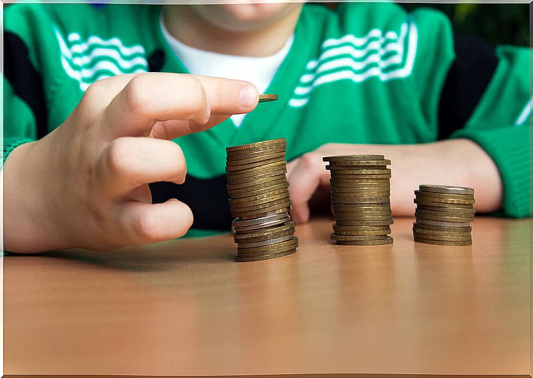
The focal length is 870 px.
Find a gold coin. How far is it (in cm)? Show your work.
Position in the image: (360, 163)
Endpoints: (326, 165), (390, 163)
Apparent span = √((390 - 326)² + (165 - 163)²) = 64 px
True span ≈ 2.5 cm
Depth = focal length · true span / apparent span = 870 · 2.5 / 64 = 34.0 cm
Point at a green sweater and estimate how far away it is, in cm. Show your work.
Position in the image: (311, 87)
Endpoints: (7, 72), (527, 103)
Apparent span = √((527 - 7)² + (103 - 72)²) = 521 px
True span ≈ 30.7 cm
Depth = focal length · true span / apparent span = 870 · 30.7 / 521 = 51.3 cm
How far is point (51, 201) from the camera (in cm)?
32.9
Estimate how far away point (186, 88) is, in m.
0.295
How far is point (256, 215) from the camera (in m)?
0.324
